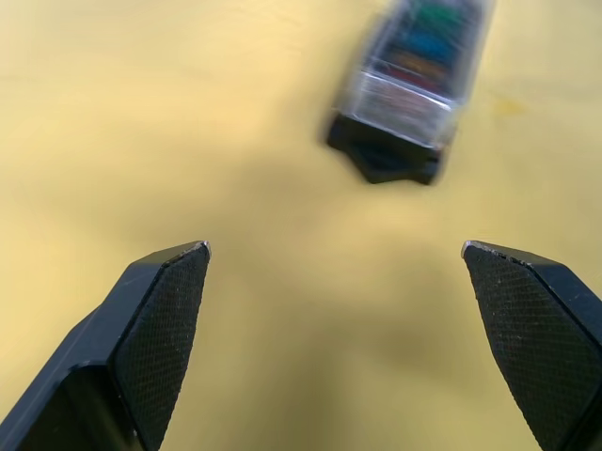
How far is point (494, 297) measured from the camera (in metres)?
0.088

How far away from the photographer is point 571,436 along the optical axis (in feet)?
0.203

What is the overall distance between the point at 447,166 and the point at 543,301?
0.101m

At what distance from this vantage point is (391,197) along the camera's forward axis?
0.491 ft

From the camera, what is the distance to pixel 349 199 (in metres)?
0.147

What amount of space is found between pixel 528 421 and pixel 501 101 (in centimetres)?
16.1

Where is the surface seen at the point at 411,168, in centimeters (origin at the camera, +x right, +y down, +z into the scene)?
(4.4, -2.2, 15.1)

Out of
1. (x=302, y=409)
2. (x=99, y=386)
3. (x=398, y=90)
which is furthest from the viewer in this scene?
(x=398, y=90)

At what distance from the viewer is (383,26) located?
159 mm

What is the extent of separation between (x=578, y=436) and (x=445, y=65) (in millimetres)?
134

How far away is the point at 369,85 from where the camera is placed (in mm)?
143

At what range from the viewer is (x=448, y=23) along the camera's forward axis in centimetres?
16.6

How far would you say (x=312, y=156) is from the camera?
0.514ft

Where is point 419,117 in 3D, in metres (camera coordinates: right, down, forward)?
(0.045, -0.041, 0.143)

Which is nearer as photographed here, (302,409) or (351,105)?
(302,409)

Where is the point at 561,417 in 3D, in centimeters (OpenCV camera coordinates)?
(4.5, 3.4, 6.4)

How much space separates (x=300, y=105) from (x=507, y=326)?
125 mm

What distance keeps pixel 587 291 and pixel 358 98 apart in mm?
104

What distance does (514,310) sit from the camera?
0.079 meters

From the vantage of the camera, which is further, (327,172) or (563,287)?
(327,172)

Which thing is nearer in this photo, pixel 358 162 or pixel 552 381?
pixel 552 381

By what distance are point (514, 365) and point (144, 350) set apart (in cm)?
7.5

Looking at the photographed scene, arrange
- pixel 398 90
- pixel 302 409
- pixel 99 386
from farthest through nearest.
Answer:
pixel 398 90 > pixel 302 409 > pixel 99 386
